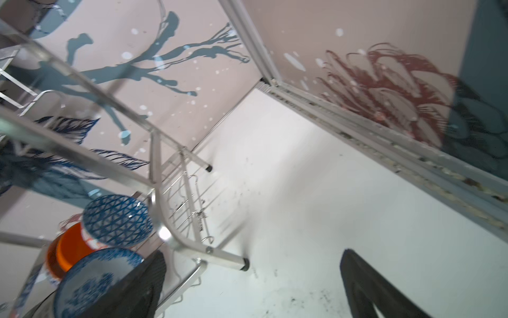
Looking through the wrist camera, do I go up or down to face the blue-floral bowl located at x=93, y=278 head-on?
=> down
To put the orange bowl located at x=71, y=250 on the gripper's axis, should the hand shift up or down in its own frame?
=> down
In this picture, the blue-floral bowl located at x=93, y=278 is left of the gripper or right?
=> left
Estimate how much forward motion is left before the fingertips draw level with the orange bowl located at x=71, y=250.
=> 151 mm
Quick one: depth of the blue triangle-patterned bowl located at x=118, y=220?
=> 372 mm
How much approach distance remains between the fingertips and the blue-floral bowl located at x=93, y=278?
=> 98 mm
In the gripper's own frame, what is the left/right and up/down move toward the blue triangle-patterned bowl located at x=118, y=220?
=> 278 mm left; 191 mm down
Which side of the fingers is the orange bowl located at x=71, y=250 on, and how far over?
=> 317 mm left
